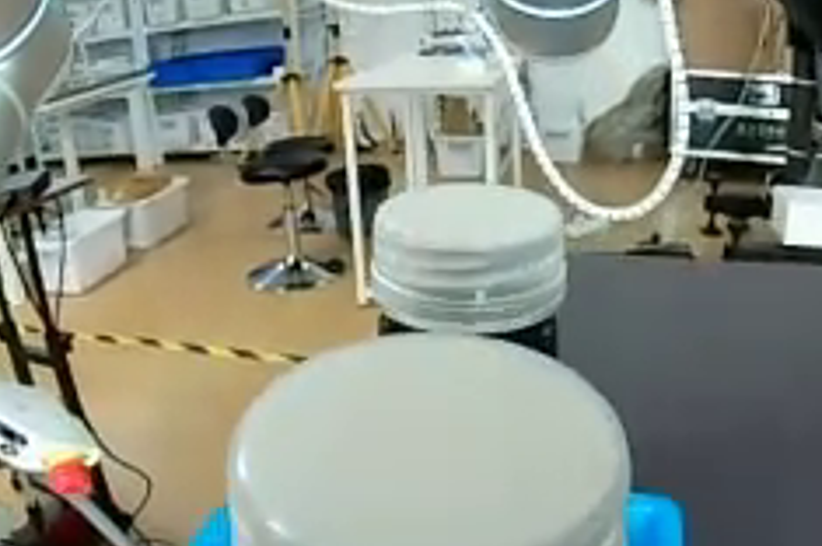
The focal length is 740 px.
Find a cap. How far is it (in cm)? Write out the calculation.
Pixel: (428, 481)
Edge pixels: (236, 525), (620, 525)
Apparent span = 620 − 236 = 384 px
Physical span ≈ 4.0 cm
Depth = focal length × physical span ÷ apparent span = 740 × 4.0 ÷ 384 = 7.7 cm
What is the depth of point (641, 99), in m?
4.055
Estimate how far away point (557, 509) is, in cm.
7.3
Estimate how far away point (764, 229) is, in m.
2.469
